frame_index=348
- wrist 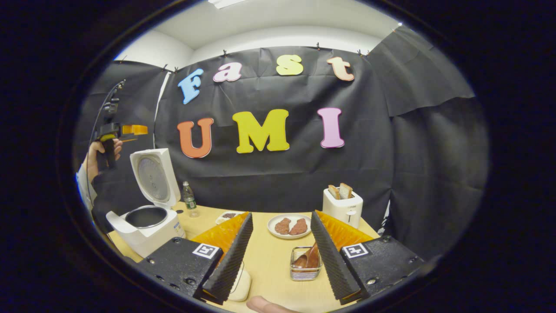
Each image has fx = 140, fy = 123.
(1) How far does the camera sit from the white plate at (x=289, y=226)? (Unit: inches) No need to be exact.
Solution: 21
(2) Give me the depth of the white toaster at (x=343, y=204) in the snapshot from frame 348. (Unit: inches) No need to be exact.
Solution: 17
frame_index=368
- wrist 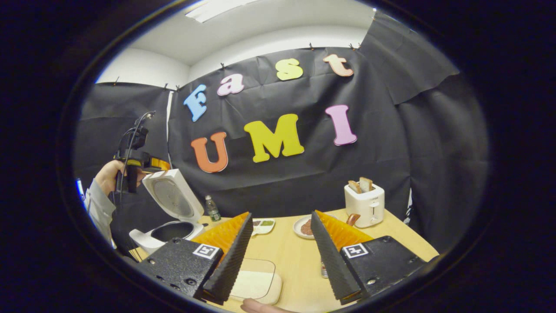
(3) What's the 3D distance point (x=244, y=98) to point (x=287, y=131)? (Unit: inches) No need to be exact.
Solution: 17
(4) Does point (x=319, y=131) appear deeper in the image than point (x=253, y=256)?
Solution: Yes.
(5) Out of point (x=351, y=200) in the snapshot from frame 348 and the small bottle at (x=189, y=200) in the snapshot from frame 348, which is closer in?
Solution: point (x=351, y=200) in the snapshot from frame 348
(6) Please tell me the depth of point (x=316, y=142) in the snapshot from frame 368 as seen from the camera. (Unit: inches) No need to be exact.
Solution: 35
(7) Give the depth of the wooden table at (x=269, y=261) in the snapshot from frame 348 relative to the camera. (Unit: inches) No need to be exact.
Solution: 13
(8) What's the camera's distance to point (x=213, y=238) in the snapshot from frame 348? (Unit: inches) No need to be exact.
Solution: 3
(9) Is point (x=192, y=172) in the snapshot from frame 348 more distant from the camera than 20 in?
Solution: Yes.
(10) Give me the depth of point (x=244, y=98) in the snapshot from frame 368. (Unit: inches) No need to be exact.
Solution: 36
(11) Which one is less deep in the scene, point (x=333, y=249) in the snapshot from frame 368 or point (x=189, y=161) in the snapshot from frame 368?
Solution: point (x=333, y=249) in the snapshot from frame 368
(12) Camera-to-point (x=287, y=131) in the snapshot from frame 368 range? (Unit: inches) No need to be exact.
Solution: 36
